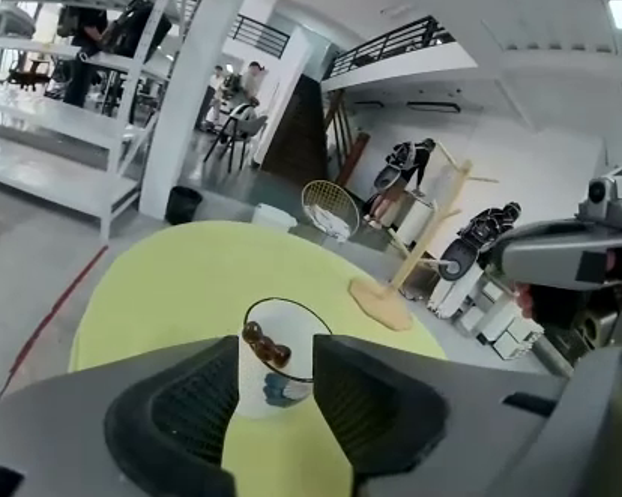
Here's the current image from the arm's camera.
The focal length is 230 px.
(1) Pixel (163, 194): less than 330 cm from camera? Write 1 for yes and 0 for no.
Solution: 1
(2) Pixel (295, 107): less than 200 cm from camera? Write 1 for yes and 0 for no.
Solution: 0
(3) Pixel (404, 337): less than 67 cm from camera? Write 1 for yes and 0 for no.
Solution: 1
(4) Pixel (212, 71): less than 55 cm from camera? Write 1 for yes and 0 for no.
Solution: 0
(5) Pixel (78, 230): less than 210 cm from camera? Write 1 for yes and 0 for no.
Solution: 1
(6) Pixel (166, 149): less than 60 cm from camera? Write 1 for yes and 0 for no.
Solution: 0
